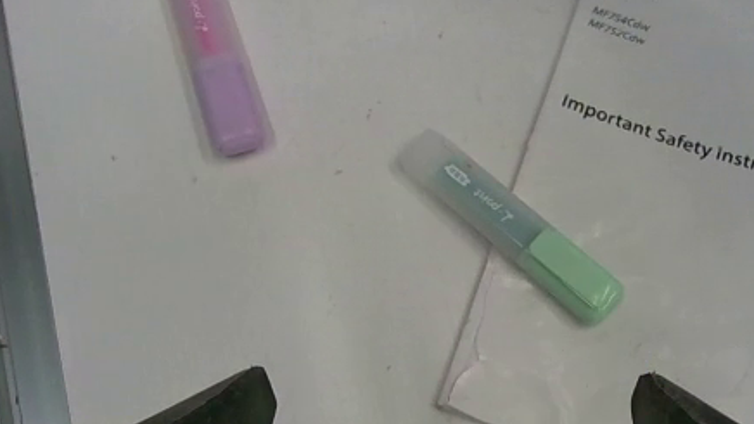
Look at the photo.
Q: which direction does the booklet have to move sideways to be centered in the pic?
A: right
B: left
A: B
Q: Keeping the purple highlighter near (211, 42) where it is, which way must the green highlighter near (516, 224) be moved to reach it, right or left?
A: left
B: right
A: A
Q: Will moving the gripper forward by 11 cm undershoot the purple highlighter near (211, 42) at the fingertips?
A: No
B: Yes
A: B
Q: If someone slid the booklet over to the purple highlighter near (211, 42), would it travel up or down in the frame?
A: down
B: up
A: B
